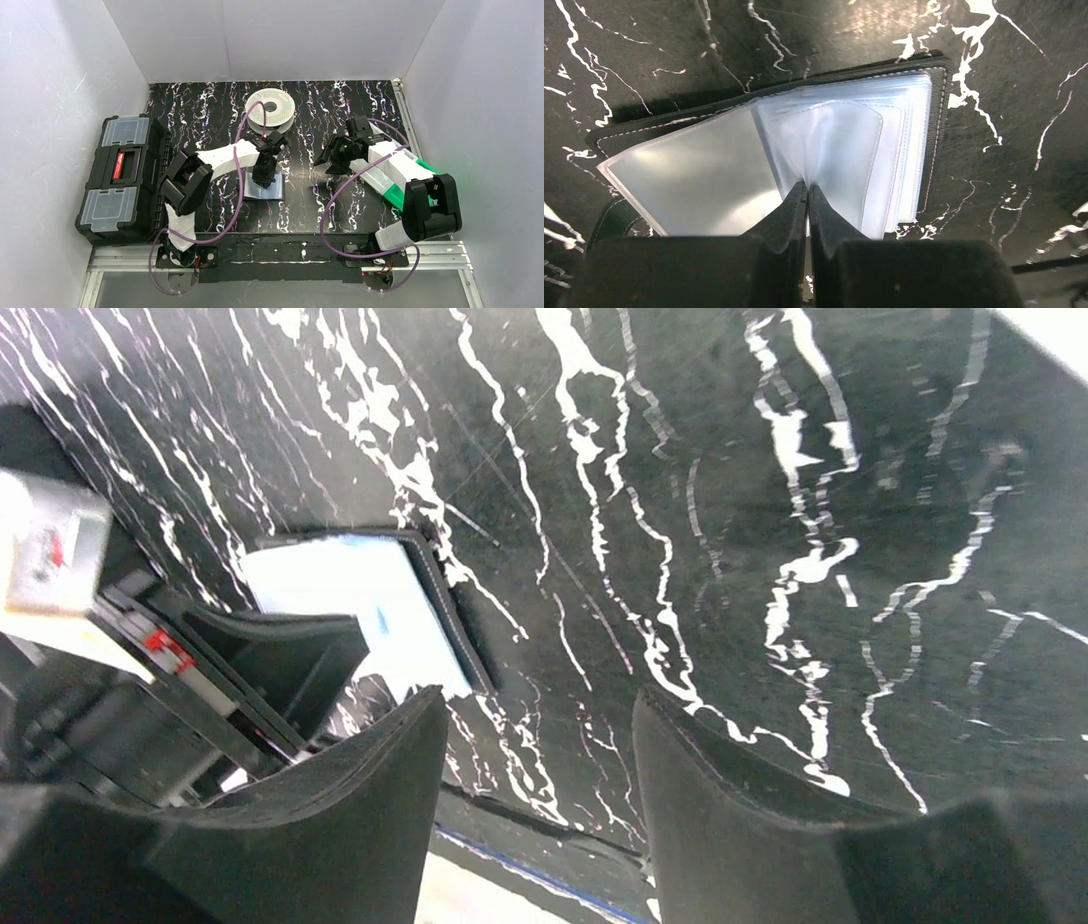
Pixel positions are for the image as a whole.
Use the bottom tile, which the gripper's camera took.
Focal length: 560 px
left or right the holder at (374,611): Left.
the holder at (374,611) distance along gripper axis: 4.9 in.
